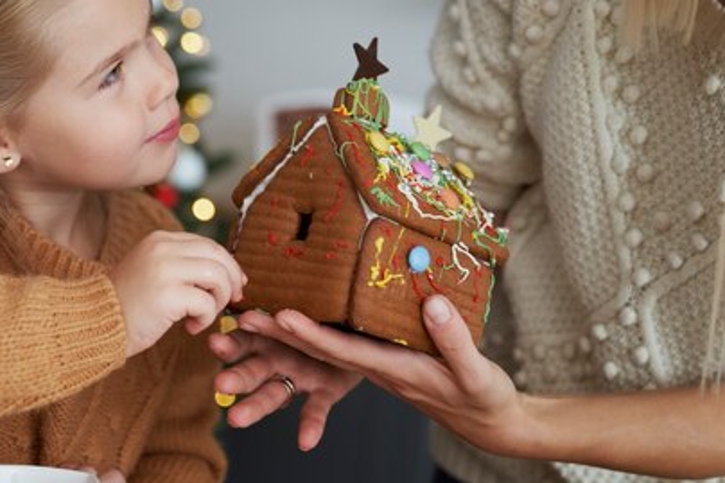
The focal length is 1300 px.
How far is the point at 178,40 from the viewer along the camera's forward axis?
303 cm

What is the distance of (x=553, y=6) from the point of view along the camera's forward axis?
134 cm

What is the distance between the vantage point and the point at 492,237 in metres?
1.14

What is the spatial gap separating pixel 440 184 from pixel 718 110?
1.05 feet

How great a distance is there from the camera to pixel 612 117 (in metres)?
1.31

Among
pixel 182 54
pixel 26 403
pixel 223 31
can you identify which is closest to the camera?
pixel 26 403

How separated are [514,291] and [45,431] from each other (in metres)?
0.52

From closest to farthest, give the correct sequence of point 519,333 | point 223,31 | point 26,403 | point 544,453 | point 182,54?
point 26,403 < point 544,453 < point 519,333 < point 182,54 < point 223,31

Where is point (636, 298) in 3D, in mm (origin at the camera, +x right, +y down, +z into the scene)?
(274, 57, 1308)

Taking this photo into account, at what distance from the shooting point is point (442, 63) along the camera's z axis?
1455 mm

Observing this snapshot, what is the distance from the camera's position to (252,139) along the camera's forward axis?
4700 millimetres

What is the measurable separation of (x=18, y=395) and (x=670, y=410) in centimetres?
60

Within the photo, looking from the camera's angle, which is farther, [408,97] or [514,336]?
[408,97]

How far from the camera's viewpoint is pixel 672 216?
50.8 inches

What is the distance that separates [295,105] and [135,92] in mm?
2695

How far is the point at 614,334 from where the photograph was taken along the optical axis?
133 centimetres

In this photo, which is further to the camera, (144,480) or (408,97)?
(408,97)

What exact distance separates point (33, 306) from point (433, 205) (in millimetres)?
333

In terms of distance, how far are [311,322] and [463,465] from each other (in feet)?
1.58

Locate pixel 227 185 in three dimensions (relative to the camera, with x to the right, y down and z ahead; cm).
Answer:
(-48, -20, 464)

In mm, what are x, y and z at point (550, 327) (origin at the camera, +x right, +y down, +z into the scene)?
(202, 93, 1412)

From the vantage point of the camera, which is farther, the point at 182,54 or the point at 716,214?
the point at 182,54

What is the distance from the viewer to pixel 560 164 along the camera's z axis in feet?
4.38
